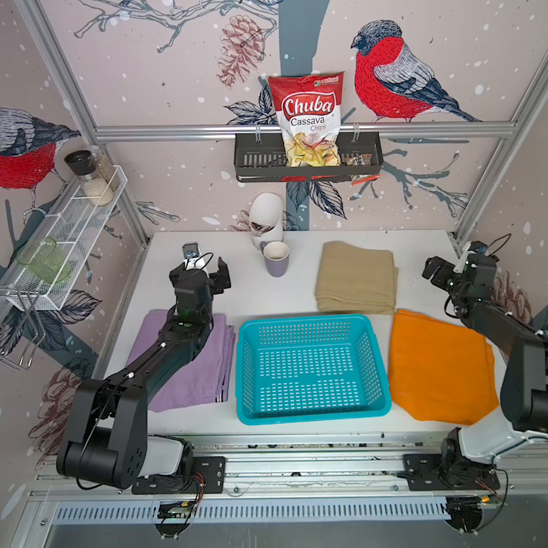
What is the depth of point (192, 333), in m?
0.64
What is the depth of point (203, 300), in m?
0.68
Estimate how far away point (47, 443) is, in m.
0.79
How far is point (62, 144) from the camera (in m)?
0.85
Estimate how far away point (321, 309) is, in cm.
101.3
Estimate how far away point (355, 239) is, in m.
1.24
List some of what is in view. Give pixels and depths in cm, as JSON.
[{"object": "folded beige long pants", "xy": [351, 279], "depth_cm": 108.2}, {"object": "green glass cup", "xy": [47, 262], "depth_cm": 67.7}, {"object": "red Chuba chips bag", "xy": [308, 107], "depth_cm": 81.5}, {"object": "spice jar black lid", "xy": [81, 162], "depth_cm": 80.1}, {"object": "purple ceramic cup", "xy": [276, 253], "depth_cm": 109.2}, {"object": "white ceramic mug", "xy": [266, 213], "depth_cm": 115.4}]
